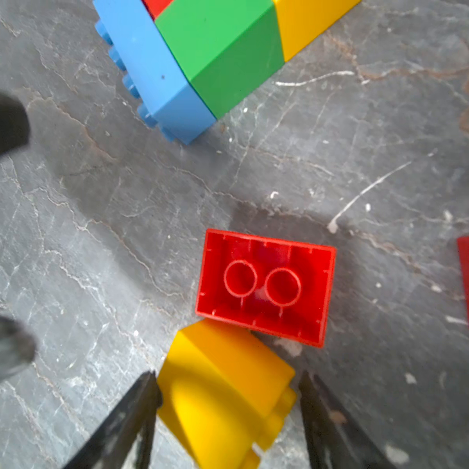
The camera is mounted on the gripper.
Sideways, where's the upturned red brick at pixel (265, 283) compared to the fingertips? Give it in centimeters. Reply in plain English. To line the gripper up with the upturned red brick at pixel (265, 283), it needs to move 1 cm right.
how much up/down does the arm need to go, in the gripper's frame, to face the upturned red brick at pixel (265, 283) straight on
Give it in centimeters. Reply in plain English. To line the gripper up with the upturned red brick at pixel (265, 283) in its own frame, it must move 3 cm up.
how much distance between gripper fingers and the yellow curved brick at pixel (220, 358)
Give it in centimeters. Reply in plain English. Straight-line range from the fingertips to the yellow curved brick at pixel (220, 358): 1 cm.
